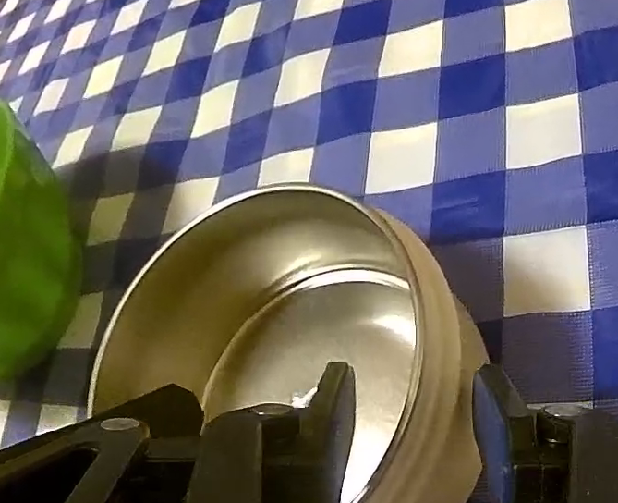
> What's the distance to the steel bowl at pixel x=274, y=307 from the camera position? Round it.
About 21cm.
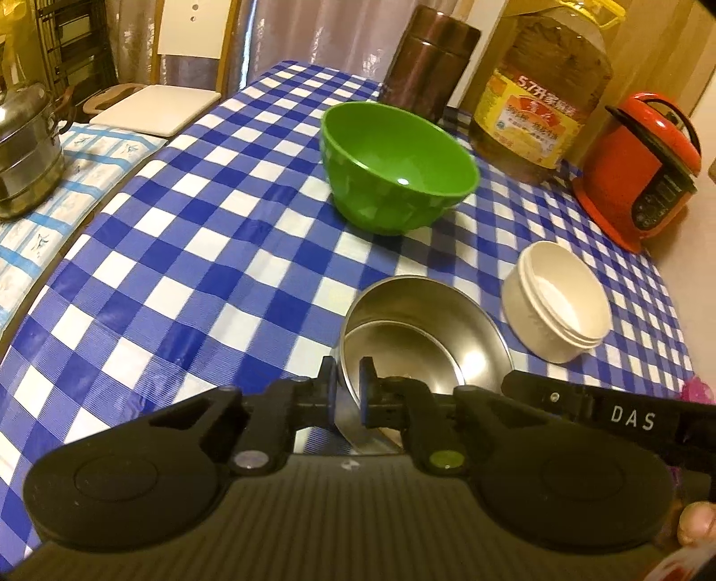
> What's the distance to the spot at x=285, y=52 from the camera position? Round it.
About 122cm.
